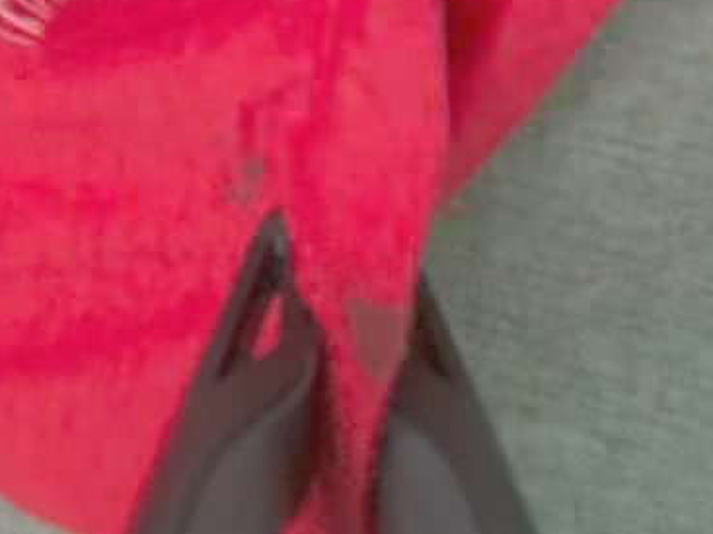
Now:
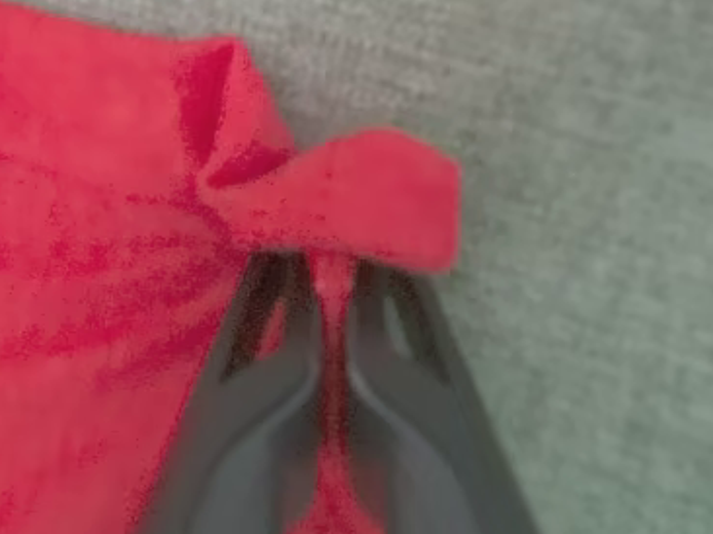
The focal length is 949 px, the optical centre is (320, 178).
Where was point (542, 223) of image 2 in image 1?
out of view
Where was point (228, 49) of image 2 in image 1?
moved
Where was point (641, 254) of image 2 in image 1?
out of view
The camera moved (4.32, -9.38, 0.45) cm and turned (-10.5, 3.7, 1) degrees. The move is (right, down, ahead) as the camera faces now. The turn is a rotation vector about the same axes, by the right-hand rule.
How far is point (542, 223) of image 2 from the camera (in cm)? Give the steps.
Match in image 1: out of view, so can't triangulate
Estimated depth ~ 9.2 cm
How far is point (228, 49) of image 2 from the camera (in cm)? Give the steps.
Match in image 1: it moved, so can't triangulate
Estimated depth ~ 9.1 cm
